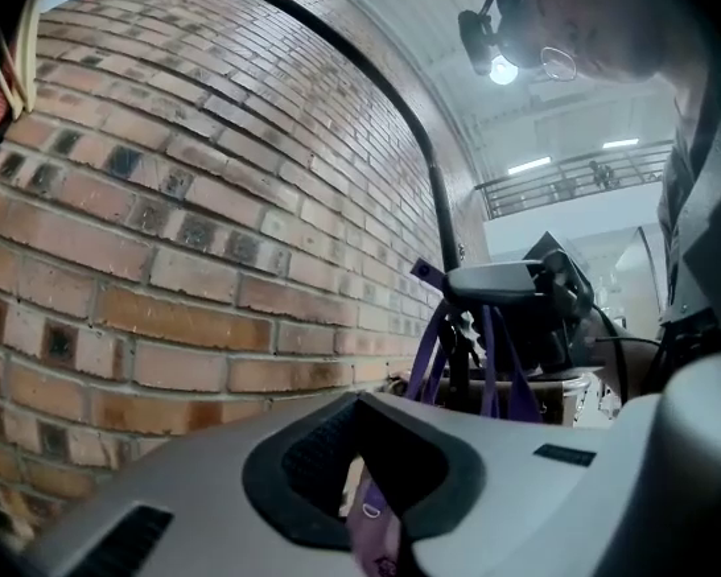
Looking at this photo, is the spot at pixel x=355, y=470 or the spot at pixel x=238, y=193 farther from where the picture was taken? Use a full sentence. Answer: Depth comparison of the spot at pixel x=355, y=470 and the spot at pixel x=238, y=193: the farther is the spot at pixel x=355, y=470.
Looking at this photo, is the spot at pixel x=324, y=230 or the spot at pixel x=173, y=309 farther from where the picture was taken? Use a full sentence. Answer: Depth comparison of the spot at pixel x=324, y=230 and the spot at pixel x=173, y=309: the farther is the spot at pixel x=324, y=230.
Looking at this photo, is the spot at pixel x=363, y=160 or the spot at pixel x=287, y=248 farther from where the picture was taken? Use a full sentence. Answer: Depth comparison of the spot at pixel x=363, y=160 and the spot at pixel x=287, y=248: the farther is the spot at pixel x=363, y=160.
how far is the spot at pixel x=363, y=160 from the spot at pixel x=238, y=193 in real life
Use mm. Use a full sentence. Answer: The distance separating the spot at pixel x=238, y=193 and the spot at pixel x=363, y=160 is roughly 426 millimetres.
